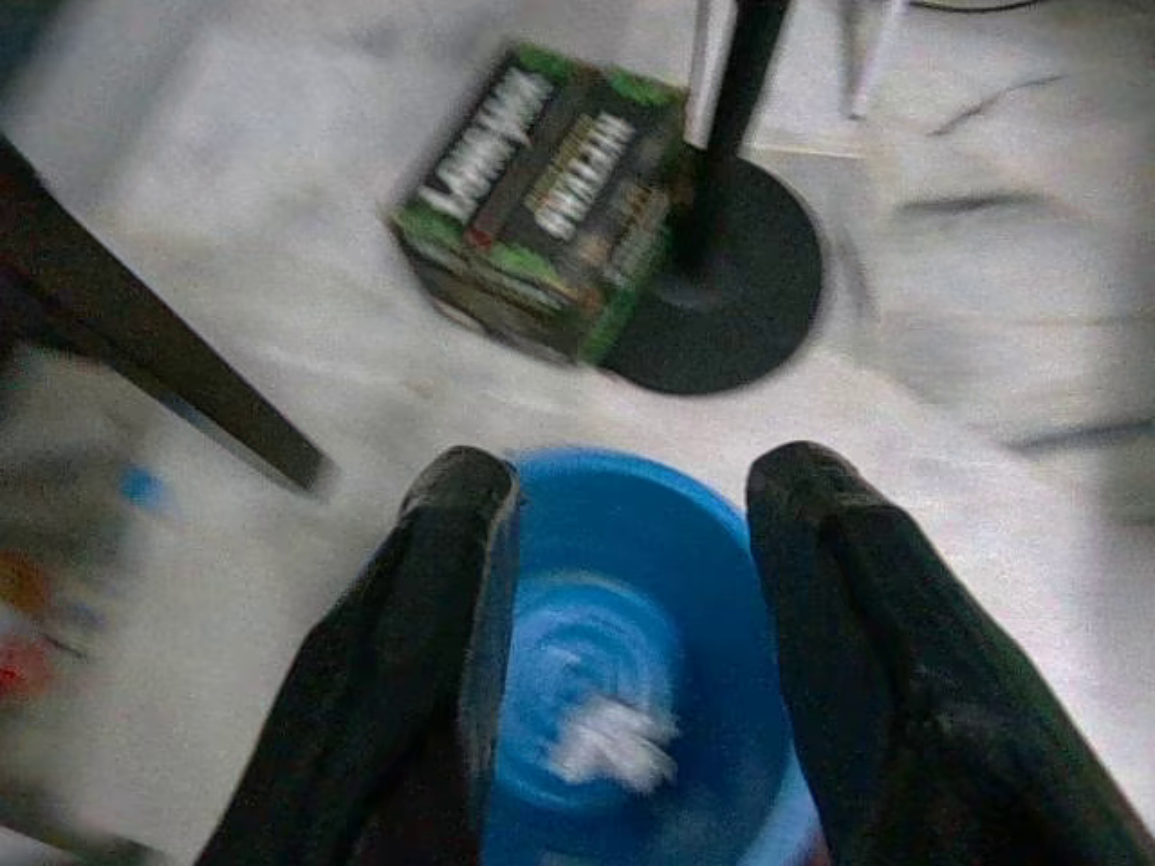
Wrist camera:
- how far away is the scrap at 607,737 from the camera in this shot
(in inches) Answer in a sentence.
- Seen from the camera, the scrap at 607,737 lies at a depth of 23.2 in.
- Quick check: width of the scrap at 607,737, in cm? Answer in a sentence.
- The width across the scrap at 607,737 works out to 6.1 cm.
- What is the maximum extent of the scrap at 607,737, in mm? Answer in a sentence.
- Based on the photo, the length of the scrap at 607,737 is estimated at 90 mm.
